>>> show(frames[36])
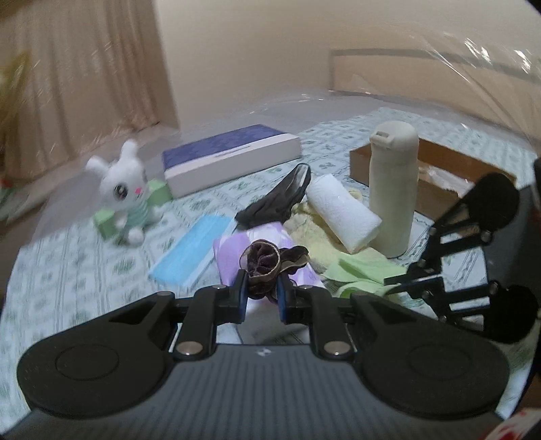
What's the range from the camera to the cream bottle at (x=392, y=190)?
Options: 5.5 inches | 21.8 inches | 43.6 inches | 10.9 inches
10.9 inches
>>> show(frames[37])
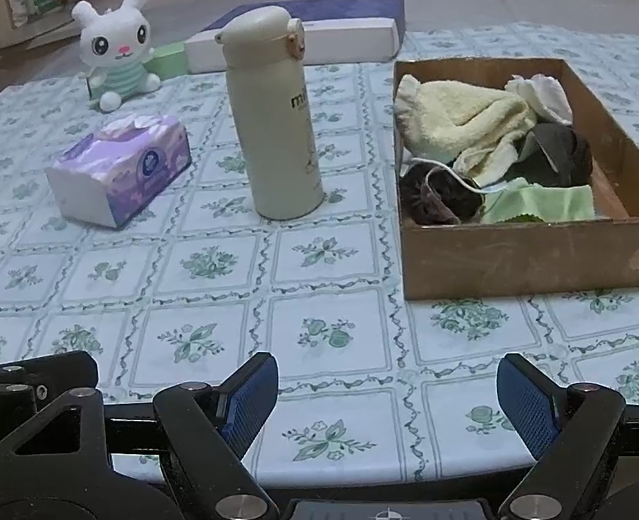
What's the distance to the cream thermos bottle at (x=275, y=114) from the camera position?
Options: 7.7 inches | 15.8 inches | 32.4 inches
15.8 inches
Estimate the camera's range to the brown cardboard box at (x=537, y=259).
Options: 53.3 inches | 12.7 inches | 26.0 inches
12.7 inches
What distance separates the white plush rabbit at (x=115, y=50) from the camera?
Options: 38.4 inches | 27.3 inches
27.3 inches
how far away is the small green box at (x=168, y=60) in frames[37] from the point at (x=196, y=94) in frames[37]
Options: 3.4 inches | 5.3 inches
5.3 inches
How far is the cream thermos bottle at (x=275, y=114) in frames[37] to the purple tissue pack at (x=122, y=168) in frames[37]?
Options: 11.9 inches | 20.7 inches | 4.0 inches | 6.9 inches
6.9 inches
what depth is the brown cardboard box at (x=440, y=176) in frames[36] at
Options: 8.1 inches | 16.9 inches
16.9 inches
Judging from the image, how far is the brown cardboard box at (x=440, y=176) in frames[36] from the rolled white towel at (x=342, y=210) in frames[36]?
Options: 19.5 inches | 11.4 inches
11.4 inches
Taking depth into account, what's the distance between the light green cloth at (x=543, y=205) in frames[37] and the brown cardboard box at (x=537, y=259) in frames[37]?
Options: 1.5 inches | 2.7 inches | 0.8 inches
1.5 inches
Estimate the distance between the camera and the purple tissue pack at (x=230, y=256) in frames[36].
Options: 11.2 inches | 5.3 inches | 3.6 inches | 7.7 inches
11.2 inches
